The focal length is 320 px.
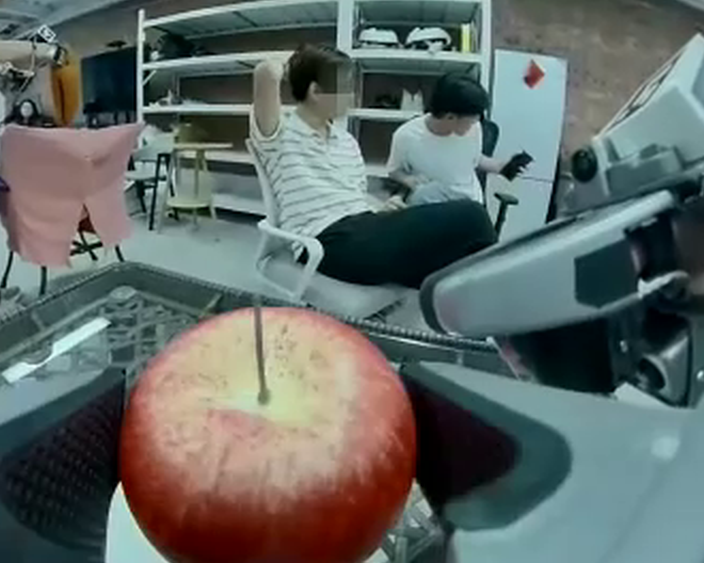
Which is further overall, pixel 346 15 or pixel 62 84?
pixel 346 15

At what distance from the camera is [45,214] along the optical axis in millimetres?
900

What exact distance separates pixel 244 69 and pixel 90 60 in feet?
7.00

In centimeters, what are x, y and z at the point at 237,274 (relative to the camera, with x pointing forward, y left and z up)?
(198.1, 72.0, 3.4)

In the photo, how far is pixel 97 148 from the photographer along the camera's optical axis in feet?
3.06

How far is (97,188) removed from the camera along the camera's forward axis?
1038mm

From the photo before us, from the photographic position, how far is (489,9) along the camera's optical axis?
1.77 metres

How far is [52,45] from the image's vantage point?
0.67m

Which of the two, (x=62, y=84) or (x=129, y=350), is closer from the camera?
(x=129, y=350)

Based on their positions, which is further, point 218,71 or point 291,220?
point 218,71

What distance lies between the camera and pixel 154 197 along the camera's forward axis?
225.8cm

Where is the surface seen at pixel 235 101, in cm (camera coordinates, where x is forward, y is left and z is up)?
(285.4, 115.4, 187.4)

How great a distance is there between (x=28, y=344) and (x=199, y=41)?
3804 mm

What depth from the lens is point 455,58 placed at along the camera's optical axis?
1.94 metres

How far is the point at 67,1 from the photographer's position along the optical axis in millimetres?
2364

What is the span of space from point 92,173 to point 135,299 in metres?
1.08

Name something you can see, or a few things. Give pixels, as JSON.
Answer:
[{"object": "apple", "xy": [267, 444]}]

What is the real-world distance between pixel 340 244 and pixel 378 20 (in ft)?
8.21
